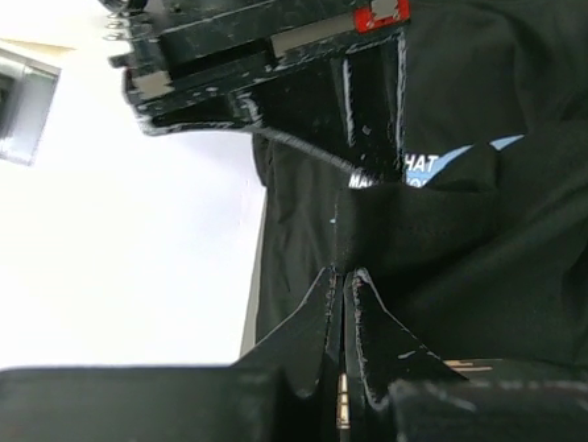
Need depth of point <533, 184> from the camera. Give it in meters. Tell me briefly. The distance from the camera to point <533, 184> is 0.196 meters.
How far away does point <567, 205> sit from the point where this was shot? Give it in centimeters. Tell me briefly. In this image, the depth of point <567, 205> is roughly 18.2 centimeters.
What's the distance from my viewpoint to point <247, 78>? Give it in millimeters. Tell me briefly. Point <247, 78> is at a depth of 178 millimeters.
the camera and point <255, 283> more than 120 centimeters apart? no
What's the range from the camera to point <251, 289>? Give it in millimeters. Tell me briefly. Point <251, 289> has a depth from the camera of 573 millimeters.
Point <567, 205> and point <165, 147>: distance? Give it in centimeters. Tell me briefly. Measured point to point, point <567, 205> and point <165, 147> are 40.6 centimeters apart.
